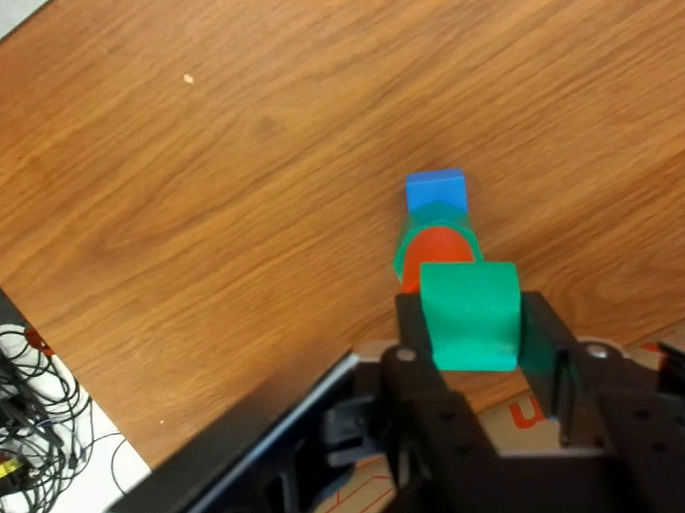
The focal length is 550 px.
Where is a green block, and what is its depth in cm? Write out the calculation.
Location: (467, 290)
Edge pixels: (470, 263), (470, 370)
Size in the image = 370 - 263 = 107 px
Physical size: about 3.3 cm
Depth = focal length * physical size / size in the image = 550 * 3.3 / 107 = 17.0 cm
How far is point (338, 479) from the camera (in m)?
0.121
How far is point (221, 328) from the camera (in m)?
0.353
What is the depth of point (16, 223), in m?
0.343
